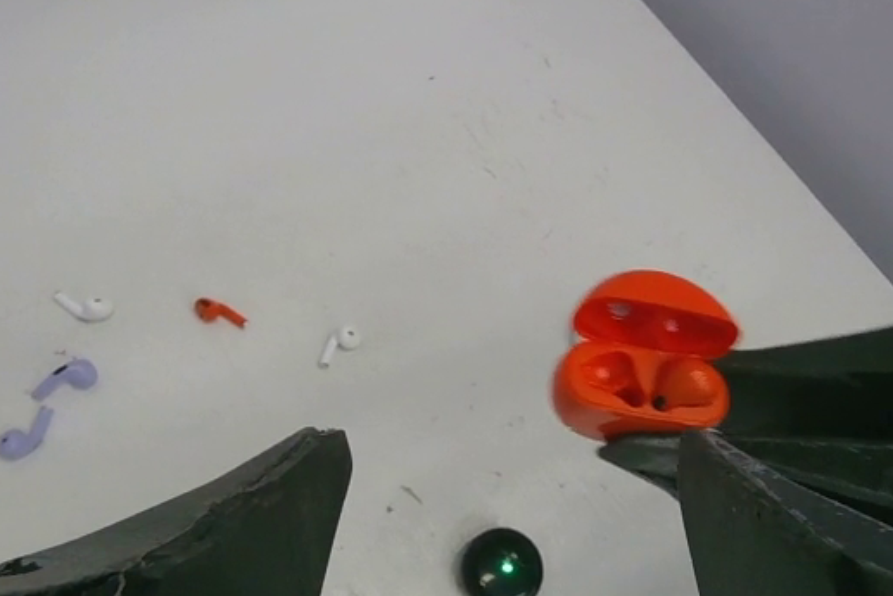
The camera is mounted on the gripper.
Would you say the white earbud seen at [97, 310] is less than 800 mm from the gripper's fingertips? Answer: yes
